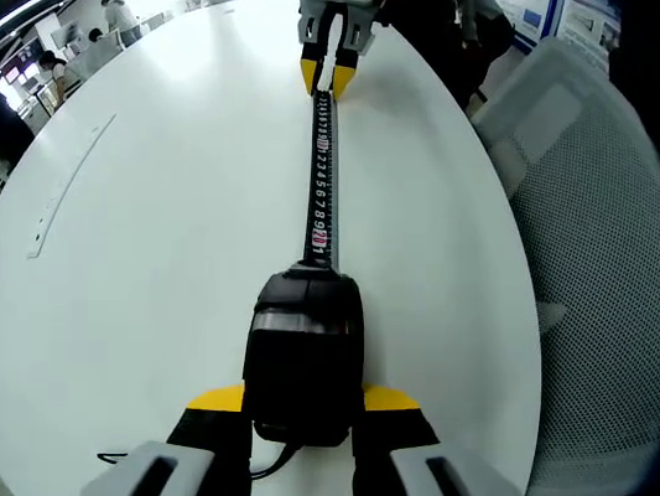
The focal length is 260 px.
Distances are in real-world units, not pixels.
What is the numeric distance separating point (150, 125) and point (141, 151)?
2.47 inches

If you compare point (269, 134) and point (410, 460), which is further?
point (269, 134)

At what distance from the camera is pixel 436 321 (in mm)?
168

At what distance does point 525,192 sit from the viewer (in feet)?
0.749

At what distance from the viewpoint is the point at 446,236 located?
0.200 meters

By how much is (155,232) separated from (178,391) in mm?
137

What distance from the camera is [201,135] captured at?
0.255m

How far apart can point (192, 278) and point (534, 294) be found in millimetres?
289

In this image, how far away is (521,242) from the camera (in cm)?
20.1

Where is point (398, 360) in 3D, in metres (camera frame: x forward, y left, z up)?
(0.156, -0.045, -0.072)

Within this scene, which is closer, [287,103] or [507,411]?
[507,411]

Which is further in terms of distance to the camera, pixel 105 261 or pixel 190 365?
pixel 105 261

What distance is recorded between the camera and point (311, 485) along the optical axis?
0.375ft

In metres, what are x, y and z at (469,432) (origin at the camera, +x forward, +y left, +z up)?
(0.130, -0.102, -0.126)

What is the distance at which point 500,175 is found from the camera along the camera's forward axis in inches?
10.57

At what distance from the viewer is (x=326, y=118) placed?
25.3cm

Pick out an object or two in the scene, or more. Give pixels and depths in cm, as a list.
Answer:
- blade (320,163): 22.1 cm
- black tape measure case (302,350): 8.0 cm

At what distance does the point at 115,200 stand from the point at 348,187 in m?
0.250
